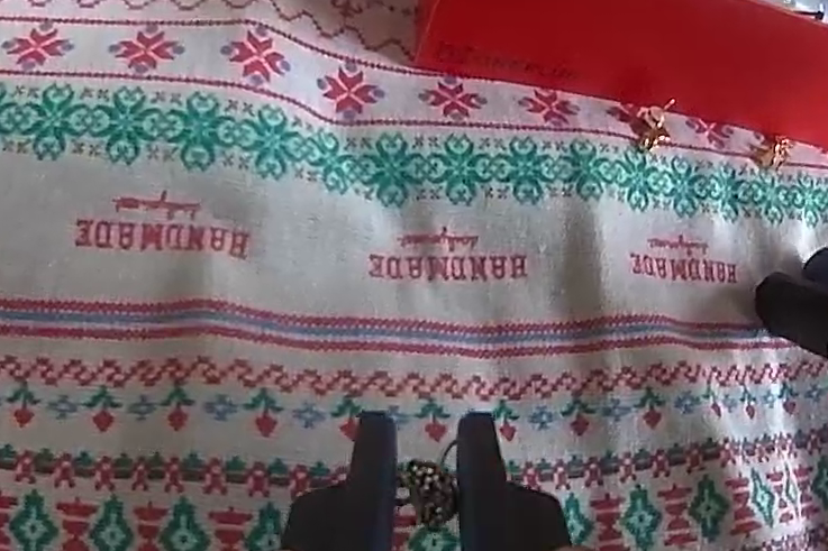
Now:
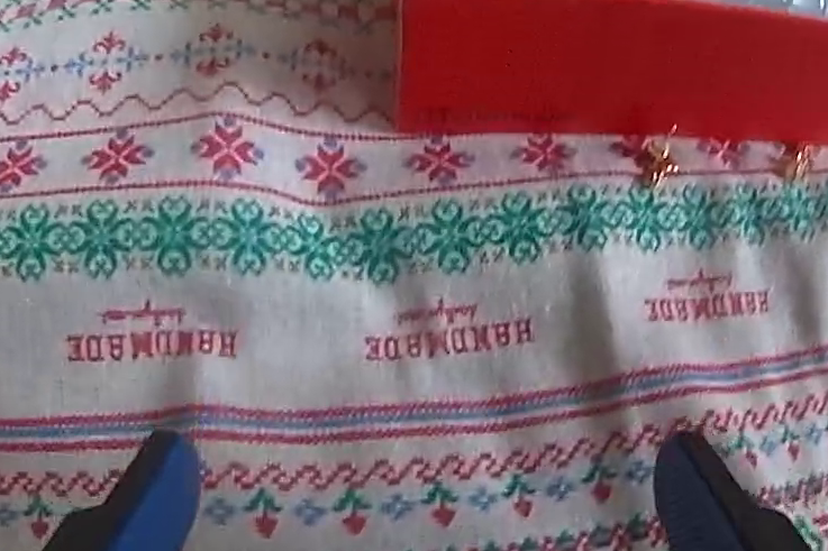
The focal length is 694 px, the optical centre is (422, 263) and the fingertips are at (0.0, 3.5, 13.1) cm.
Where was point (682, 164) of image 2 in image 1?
[673, 136]
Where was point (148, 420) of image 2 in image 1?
[152, 311]
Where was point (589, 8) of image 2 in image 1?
out of view
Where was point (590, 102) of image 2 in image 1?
[597, 66]
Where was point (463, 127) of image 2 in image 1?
[477, 71]
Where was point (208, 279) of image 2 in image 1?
[229, 178]
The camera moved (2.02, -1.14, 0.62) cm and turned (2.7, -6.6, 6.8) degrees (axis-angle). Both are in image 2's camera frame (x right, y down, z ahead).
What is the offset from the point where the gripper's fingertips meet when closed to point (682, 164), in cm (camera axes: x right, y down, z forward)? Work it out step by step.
Same point in image 1: (673, 136)
Lens distortion: small
Without the rotation = (673, 136) rotated by (-2.7, 6.6, -6.8) degrees = (749, 129)
Shift in x = 749 - 682 = 67 px
Pixels from centre = 749 - 422 = 327 px
Depth = (focal length * move right - pixels from centre * move ahead) / shift = (694 * 2.02 - 327 * 0.62) / 67 = (1401.88 - 202.74) / 67 = 1199.14 / 67 = 17.9 cm
Right of the camera: about 7.1 cm
Down from the camera: about -2.7 cm
From the fingertips = (right, down, depth) - fingertips = (7.1, -2.7, 17.9) - (0.0, 3.5, 13.1) = (7.1, -6.2, 4.8) cm
Between the fingers? no
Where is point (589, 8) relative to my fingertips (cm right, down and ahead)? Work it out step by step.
Same point in image 1: out of view, so can't triangulate
Estimated depth: about 13.8 cm
Right of the camera: about 3.6 cm
Down from the camera: about -5.5 cm
From the fingertips = (right, down, depth) - fingertips = (3.6, -5.5, 13.8) - (0.0, 3.5, 13.1) = (3.6, -9.0, 0.7) cm
Between the fingers? no
